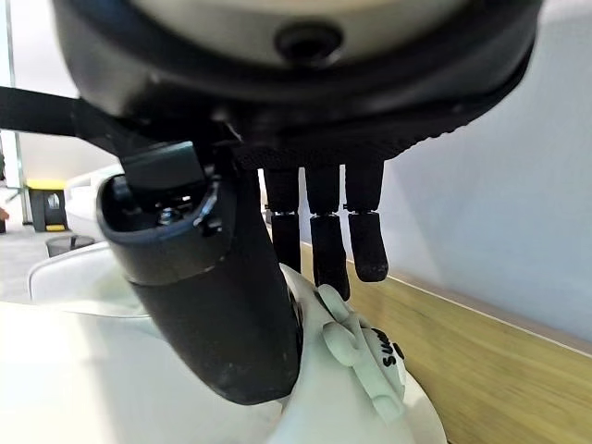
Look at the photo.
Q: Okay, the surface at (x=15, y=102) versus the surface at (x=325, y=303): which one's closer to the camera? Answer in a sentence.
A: The surface at (x=325, y=303) sits closer.
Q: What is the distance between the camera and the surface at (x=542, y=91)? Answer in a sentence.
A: That's 10.8 centimetres.
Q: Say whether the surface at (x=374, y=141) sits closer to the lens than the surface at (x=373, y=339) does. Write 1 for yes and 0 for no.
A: 1
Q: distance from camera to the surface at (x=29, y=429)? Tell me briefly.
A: Approximately 11.5 centimetres.
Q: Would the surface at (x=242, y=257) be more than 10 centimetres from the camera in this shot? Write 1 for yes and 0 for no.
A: 0
